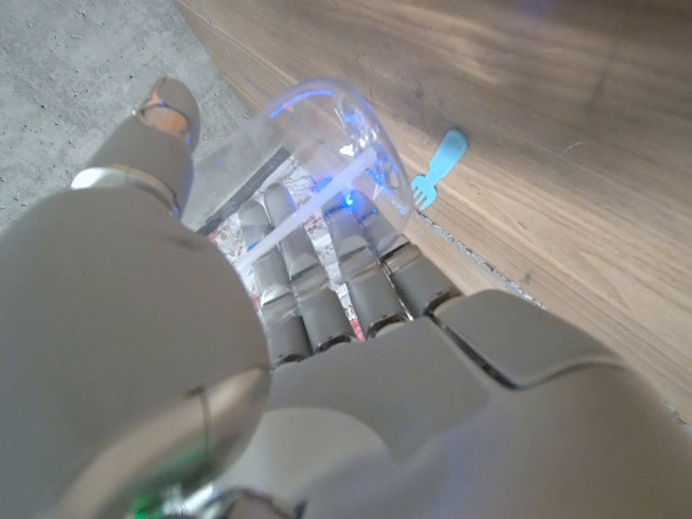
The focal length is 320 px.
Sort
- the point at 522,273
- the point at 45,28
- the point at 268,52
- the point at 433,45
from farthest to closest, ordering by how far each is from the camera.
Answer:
1. the point at 45,28
2. the point at 268,52
3. the point at 522,273
4. the point at 433,45

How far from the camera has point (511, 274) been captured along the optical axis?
26.5 centimetres

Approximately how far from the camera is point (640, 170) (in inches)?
4.76

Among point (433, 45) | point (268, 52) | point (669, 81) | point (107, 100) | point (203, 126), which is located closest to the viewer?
point (669, 81)

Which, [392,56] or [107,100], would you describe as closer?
[392,56]

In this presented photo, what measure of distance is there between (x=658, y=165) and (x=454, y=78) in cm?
8.7

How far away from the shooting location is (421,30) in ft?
0.516

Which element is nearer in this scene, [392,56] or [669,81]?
[669,81]

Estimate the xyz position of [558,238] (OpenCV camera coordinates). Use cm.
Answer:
(11.6, -1.0, 18.5)

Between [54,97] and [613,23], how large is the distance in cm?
82.9

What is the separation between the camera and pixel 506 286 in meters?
0.285

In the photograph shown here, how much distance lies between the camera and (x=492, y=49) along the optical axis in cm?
13.4

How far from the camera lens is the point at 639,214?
5.26 inches

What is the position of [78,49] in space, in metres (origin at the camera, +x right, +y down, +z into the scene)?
(-0.493, -0.354, 0.576)

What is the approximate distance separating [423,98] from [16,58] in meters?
0.737

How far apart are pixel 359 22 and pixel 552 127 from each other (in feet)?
0.396

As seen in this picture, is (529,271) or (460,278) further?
(460,278)

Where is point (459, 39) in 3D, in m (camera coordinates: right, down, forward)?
(0.048, -0.087, 0.143)

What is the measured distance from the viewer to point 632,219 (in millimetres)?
139

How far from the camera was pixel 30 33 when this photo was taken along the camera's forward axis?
0.529 meters

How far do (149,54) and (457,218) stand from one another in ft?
2.346

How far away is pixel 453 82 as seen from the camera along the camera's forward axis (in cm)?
16.4

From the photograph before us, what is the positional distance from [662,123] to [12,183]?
0.928 meters
